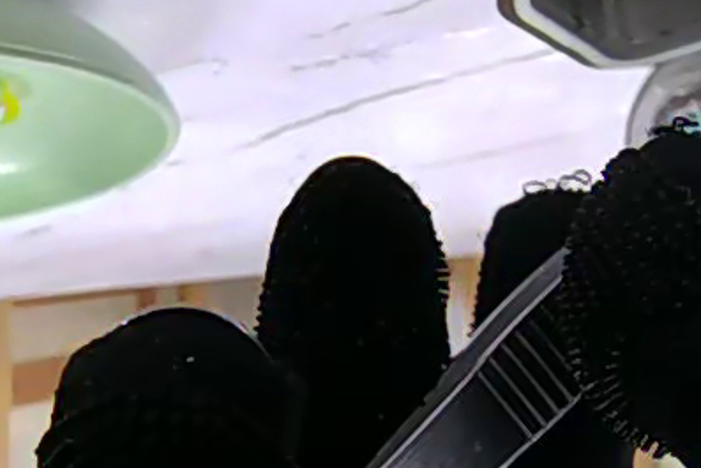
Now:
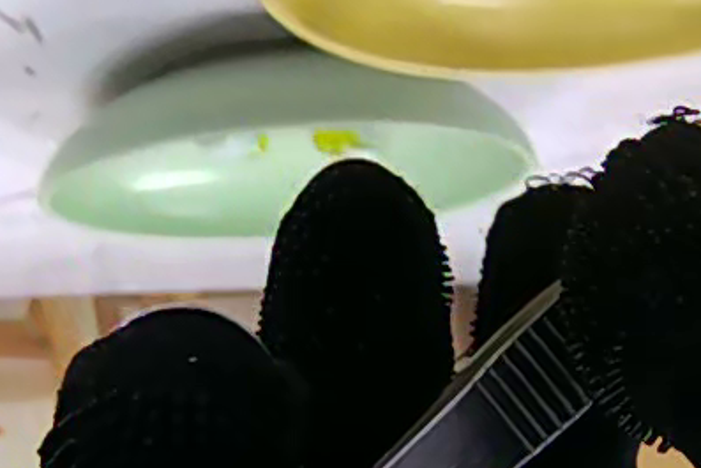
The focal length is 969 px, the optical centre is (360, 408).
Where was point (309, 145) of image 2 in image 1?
out of view
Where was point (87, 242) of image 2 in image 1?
out of view
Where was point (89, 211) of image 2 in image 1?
out of view
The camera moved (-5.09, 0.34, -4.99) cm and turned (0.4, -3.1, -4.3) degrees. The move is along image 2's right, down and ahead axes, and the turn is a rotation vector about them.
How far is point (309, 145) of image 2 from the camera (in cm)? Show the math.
Same point in image 1: out of view, so can't triangulate
Depth: about 21.1 cm
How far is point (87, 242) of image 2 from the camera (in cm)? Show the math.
Same point in image 1: out of view, so can't triangulate
Depth: about 31.9 cm
